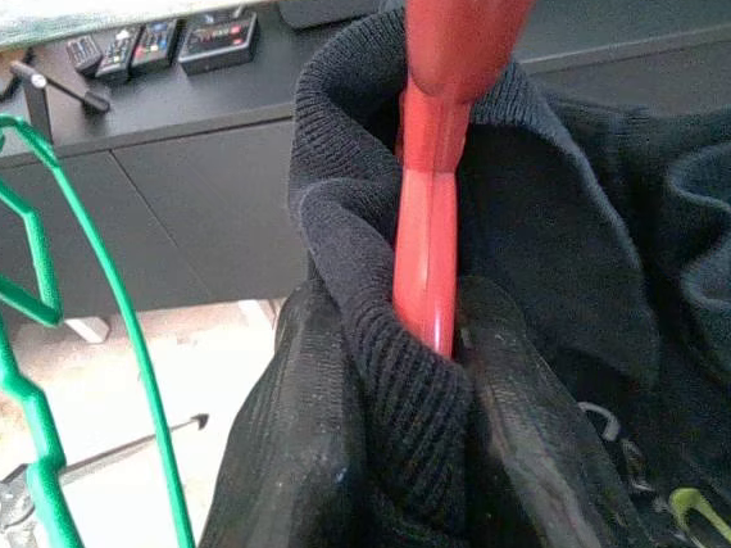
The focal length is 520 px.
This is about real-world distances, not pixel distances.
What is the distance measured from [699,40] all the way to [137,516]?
93.2 centimetres

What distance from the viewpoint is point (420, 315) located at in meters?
0.066

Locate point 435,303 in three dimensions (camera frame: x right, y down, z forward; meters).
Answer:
(0.009, 0.004, 0.066)

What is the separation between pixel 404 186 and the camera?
70mm

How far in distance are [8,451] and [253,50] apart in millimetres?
862

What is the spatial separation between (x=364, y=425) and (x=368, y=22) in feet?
0.220

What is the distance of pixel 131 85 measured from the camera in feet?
1.869

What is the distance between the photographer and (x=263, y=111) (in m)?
0.491

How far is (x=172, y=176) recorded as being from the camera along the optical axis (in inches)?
22.17

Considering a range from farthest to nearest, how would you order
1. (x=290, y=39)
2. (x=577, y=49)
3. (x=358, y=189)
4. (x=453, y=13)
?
(x=290, y=39)
(x=577, y=49)
(x=358, y=189)
(x=453, y=13)

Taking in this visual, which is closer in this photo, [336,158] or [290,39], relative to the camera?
[336,158]

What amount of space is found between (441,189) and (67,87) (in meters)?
0.668

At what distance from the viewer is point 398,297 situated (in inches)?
2.62

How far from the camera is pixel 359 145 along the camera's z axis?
0.089 meters

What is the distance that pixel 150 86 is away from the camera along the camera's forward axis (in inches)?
22.09

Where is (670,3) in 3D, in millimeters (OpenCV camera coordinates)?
(264, -235, 448)

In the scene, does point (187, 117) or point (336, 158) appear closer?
point (336, 158)
